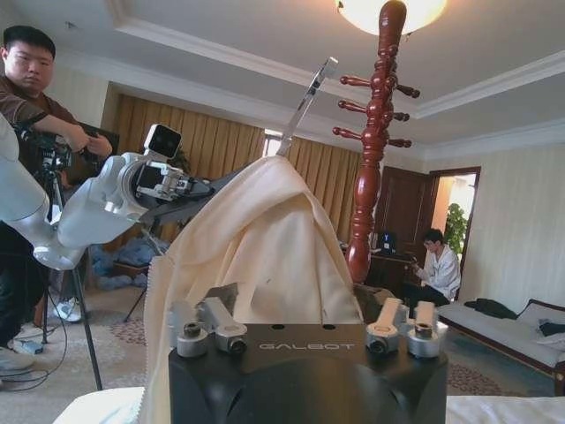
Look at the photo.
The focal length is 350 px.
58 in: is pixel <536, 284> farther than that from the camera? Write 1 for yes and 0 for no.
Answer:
1
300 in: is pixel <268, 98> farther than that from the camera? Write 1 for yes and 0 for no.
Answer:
0
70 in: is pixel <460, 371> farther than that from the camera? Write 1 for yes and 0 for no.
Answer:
1
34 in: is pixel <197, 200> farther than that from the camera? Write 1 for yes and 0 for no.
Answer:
0
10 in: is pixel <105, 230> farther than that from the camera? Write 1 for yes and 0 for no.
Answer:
1
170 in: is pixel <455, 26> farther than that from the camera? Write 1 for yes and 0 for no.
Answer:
0
